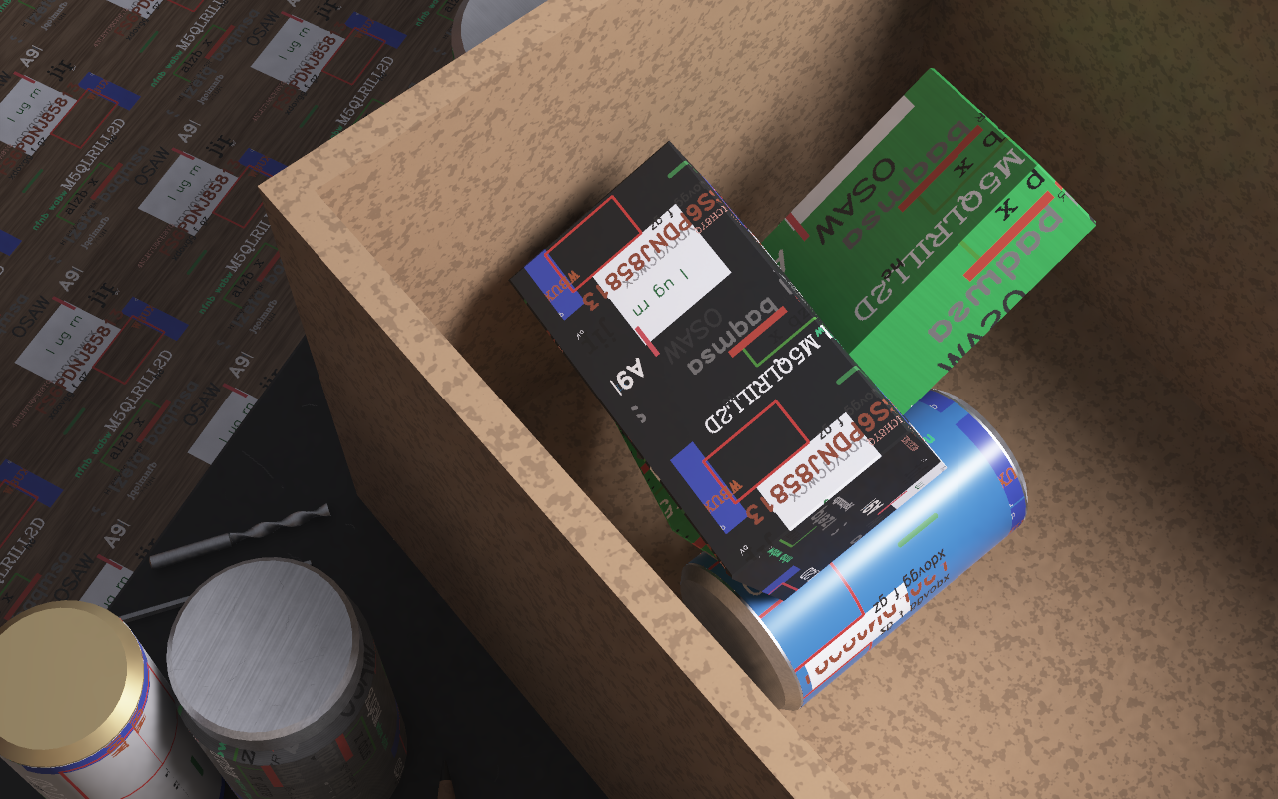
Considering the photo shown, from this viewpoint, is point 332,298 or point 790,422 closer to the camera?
point 332,298

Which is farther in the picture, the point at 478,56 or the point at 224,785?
the point at 224,785

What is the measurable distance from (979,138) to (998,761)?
0.763 feet

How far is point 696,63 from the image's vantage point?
630mm

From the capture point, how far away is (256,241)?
1.770 metres

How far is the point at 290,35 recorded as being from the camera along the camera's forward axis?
1886 mm

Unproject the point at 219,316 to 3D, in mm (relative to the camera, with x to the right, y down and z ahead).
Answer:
(-401, -80, 1732)

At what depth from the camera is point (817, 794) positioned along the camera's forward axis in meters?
0.449

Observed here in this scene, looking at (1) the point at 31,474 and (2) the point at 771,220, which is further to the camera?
(1) the point at 31,474

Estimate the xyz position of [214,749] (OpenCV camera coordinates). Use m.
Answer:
(-0.134, 0.111, 0.574)

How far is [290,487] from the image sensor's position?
0.728m

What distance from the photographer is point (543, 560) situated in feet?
1.702

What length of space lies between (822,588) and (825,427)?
3.34 inches

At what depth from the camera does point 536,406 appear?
2.433 ft

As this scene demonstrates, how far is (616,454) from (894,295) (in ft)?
0.563

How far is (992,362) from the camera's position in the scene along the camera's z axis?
75.2 centimetres

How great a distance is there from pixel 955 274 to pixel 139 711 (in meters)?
0.294
